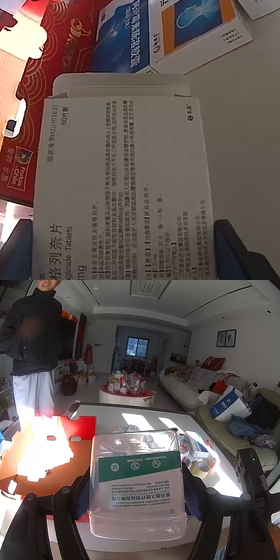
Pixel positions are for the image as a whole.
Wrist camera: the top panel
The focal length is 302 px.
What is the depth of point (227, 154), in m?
0.165
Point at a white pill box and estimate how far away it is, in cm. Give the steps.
Pixel: (122, 202)
Opposite edges: (34, 192), (211, 195)
Span in the image = √((211 − 34)² + (195 − 192)²) = 177 px
Physical span ≈ 6.1 cm
Depth = focal length × physical span ÷ span in the image = 302 × 6.1 ÷ 177 = 10.4 cm
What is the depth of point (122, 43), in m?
0.245
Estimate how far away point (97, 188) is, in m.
0.099
